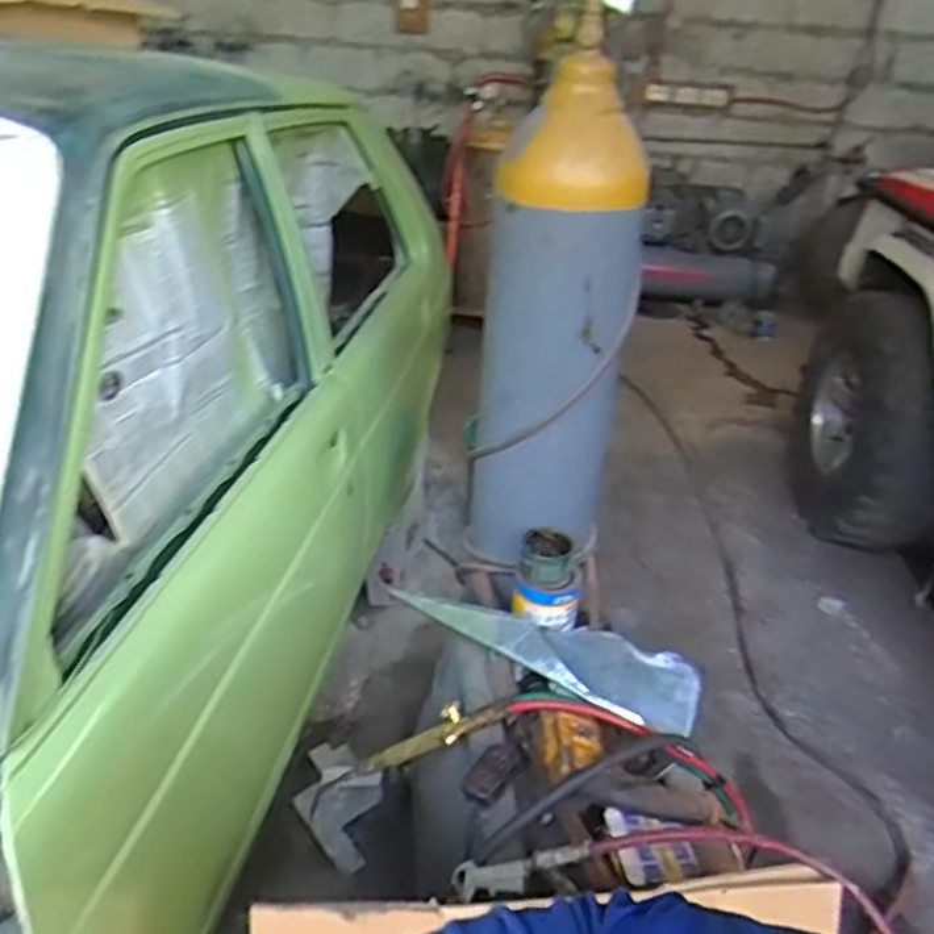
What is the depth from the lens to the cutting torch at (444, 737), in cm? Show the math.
Edges: (354, 772), (514, 696)
Real size across the line of sight ≈ 26.2 cm
Size in the image = √((514 - 354)² + (772 - 696)²) = 177 px
Focal length ≈ 800 px
Distance from the camera = focal length · real size / size in the image = 800 · 26.2 / 177 = 118.4 cm
